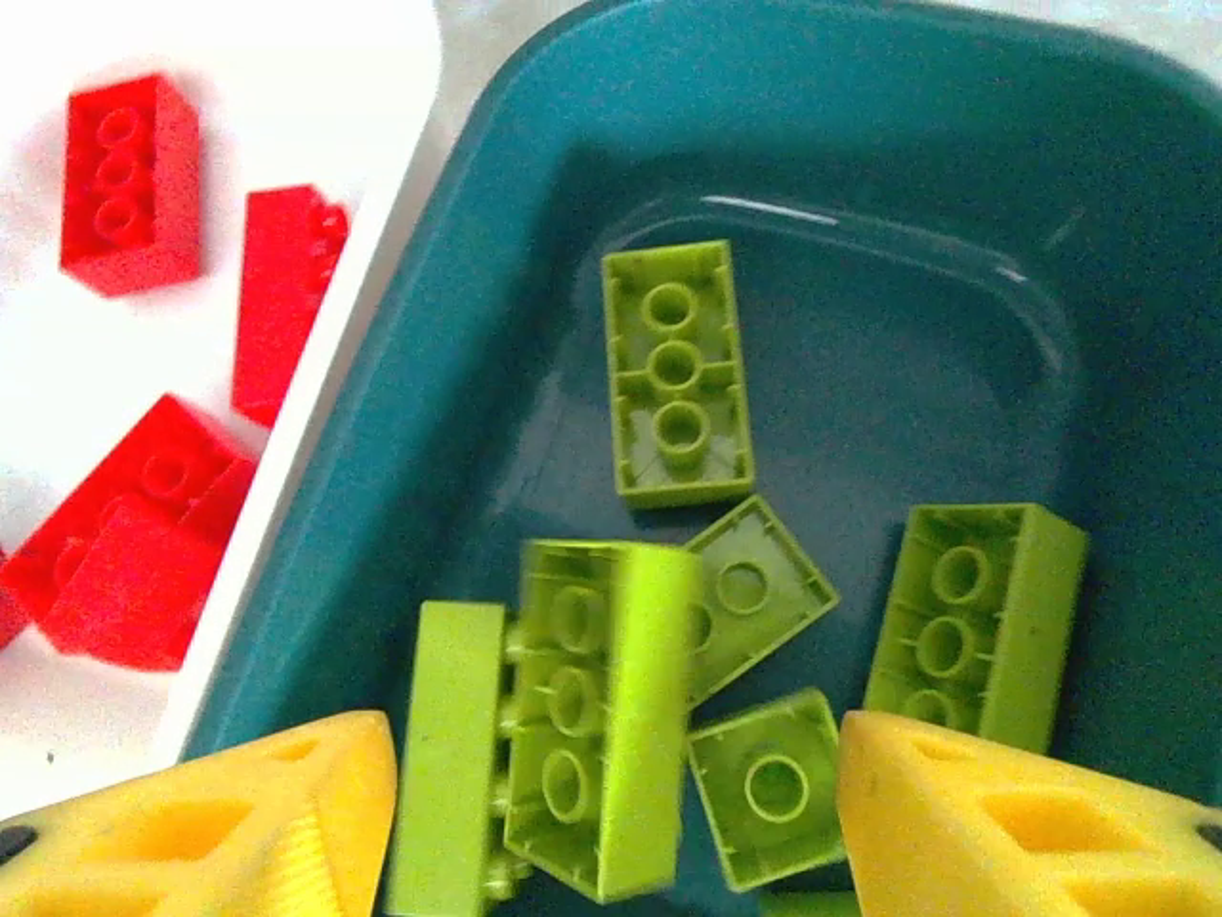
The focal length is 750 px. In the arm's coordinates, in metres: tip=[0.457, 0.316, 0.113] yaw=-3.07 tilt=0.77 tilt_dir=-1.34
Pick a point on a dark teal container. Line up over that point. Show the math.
Dark teal container: pixel (480, 287)
Spot straight below the gripper: (655, 733)
Gap right in the image ≈ -0.039 m
Gap up in the image ≈ 0.098 m
Image right, in the arm's axes = (cos(yaw), sin(yaw)) = (cos(-3.07), sin(-3.07)) = (-0.997, -0.072)
Image up, in the arm's axes = (-sin(yaw), cos(yaw)) = (0.072, -0.997)
Move = gap right · image right + gap up · image up = -0.039 · (-0.997, -0.072) + 0.098 · (0.072, -0.997) = (0.046, -0.095) m
Goal = tip + move = (0.457, 0.316) + (0.046, -0.095) = (0.503, 0.221) m
Length of the move = √(0.046² + (-0.095)²) = 0.106 m
Lined up to begin with (within 0.02 m)? 0.106 ≥ 0.02, so no
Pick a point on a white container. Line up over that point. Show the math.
White container: pixel (327, 79)
Spot straight below the gripper: (655, 733)
Gap right in the image ≈ -0.096 m
Gap up in the image ≈ 0.185 m
Image right, in the arm's axes = (cos(yaw), sin(yaw)) = (cos(-3.07), sin(-3.07)) = (-0.997, -0.072)
Image up, in the arm's axes = (-sin(yaw), cos(yaw)) = (0.072, -0.997)
Move = gap right · image right + gap up · image up = -0.096 · (-0.997, -0.072) + 0.185 · (0.072, -0.997) = (0.109, -0.178) m
Goal = tip + move = (0.457, 0.316) + (0.109, -0.178) = (0.566, 0.138) m
Length of the move = √(0.109² + (-0.178)²) = 0.209 m
Lined up to begin with (within 0.02 m)? 0.209 ≥ 0.02, so no
